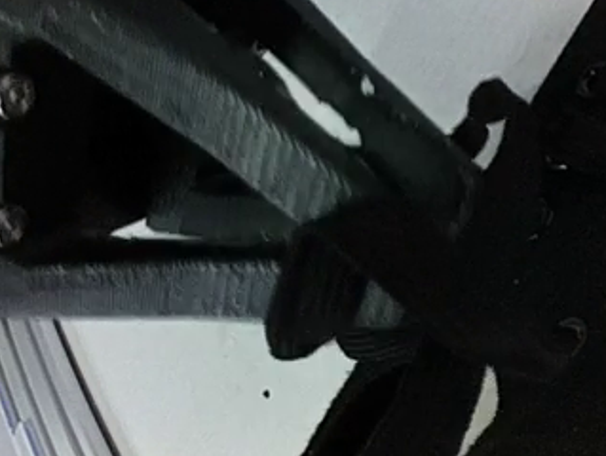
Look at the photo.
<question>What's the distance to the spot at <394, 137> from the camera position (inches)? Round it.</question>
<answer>5 in.</answer>
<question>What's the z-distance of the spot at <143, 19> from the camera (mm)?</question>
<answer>80 mm.</answer>
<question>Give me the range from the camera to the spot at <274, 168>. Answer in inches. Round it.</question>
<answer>3 in.</answer>
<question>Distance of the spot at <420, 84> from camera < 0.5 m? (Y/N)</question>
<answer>Y.</answer>
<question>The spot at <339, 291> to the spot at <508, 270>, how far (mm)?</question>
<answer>50 mm.</answer>
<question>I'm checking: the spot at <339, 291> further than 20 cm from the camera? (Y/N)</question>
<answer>N.</answer>
